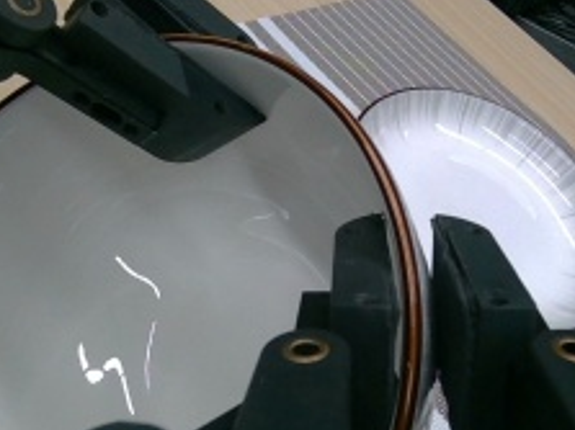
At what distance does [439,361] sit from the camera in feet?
0.25

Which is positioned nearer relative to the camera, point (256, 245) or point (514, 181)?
point (256, 245)

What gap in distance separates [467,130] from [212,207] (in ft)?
0.95

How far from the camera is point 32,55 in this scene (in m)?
0.10

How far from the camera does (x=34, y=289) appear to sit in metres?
0.14

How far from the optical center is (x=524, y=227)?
1.139 feet

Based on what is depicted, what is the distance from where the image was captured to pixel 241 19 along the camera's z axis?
1.340 feet

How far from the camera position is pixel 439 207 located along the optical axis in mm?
341

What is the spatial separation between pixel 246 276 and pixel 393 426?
7.0 cm

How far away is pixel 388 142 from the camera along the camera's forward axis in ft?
1.16

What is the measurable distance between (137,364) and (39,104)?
64mm

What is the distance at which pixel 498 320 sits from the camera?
64 mm

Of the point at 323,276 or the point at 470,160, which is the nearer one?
the point at 323,276

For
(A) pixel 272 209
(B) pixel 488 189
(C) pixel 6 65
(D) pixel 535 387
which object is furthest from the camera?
(B) pixel 488 189

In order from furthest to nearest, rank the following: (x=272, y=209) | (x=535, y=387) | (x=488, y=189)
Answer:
(x=488, y=189) → (x=272, y=209) → (x=535, y=387)

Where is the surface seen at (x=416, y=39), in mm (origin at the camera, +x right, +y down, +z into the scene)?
(108, -146, 458)

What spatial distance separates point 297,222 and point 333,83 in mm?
288

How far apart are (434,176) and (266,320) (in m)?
0.25

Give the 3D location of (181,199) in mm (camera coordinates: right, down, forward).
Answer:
(-24, -4, 136)

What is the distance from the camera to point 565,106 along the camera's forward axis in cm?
46.5

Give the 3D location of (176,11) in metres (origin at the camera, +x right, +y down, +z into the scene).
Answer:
(-0.022, -0.041, 0.118)

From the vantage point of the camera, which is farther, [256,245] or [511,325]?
[256,245]

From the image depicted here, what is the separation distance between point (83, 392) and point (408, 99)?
0.28m
